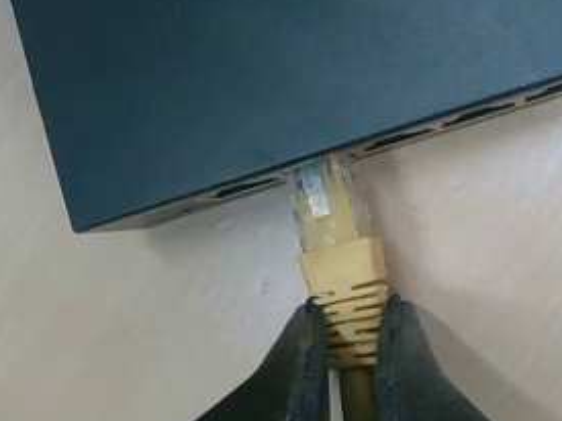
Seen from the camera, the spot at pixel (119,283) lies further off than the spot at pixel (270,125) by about 1.5 in.
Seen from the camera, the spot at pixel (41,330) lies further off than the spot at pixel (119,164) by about 1.4 in.
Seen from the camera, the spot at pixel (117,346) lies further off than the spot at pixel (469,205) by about 0.9 in.
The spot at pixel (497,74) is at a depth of 4.7 in.
